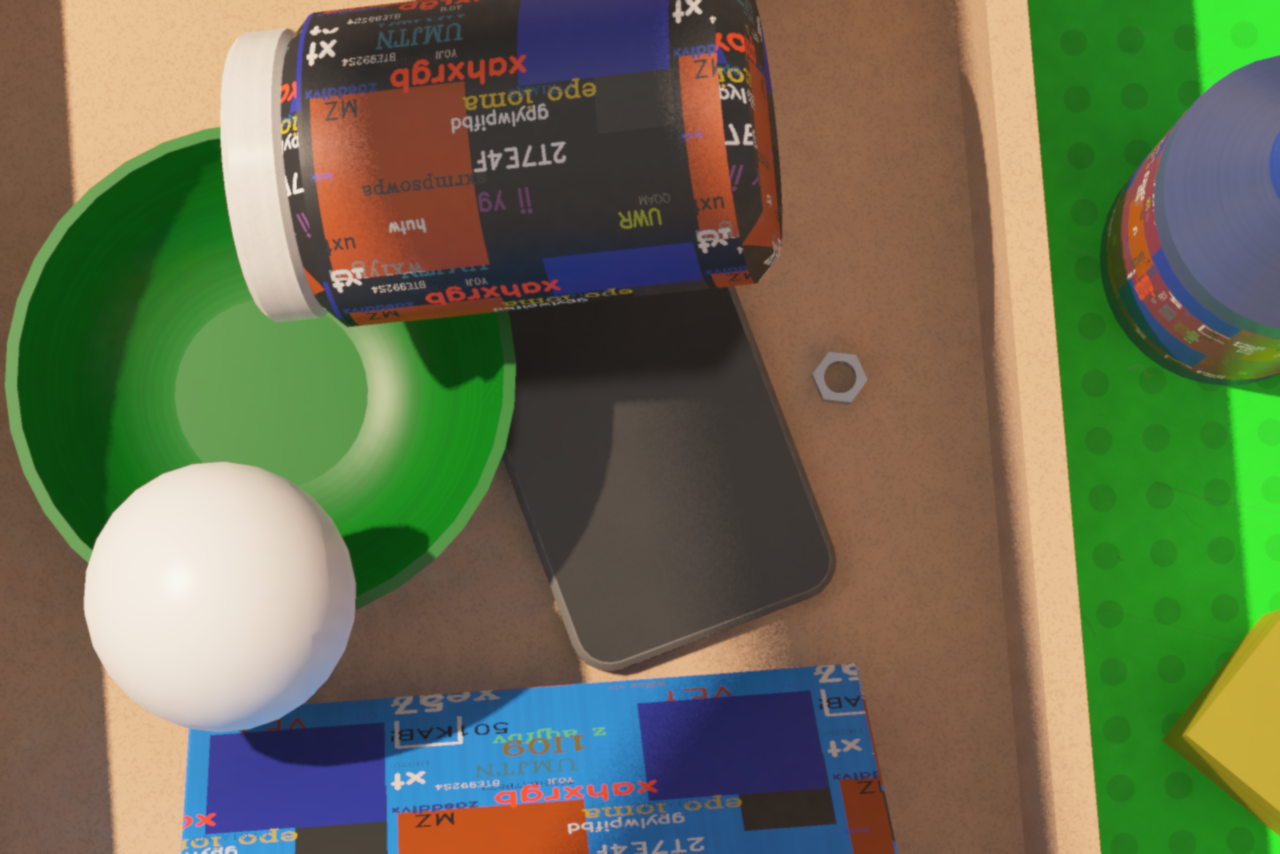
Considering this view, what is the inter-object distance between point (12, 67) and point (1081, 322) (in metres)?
0.297

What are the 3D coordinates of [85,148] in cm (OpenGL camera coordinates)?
(-15.0, 7.5, -113.7)

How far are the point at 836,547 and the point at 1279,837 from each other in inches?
5.58

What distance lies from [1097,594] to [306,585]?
0.234 metres

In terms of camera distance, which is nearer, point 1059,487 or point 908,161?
point 1059,487

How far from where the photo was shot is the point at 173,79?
113.9cm

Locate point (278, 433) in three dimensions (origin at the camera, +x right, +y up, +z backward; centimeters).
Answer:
(-9.7, -0.2, -112.6)

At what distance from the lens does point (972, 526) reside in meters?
1.132

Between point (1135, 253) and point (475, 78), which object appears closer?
point (475, 78)

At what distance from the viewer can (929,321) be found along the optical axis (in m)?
1.138

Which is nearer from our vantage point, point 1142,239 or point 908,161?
point 1142,239

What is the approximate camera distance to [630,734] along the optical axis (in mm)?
1079

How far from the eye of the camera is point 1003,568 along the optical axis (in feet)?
3.691

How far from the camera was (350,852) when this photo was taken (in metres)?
1.036

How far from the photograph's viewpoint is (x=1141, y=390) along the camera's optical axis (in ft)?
3.741

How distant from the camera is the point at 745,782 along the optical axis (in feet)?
3.464

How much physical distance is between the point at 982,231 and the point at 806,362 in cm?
6.0
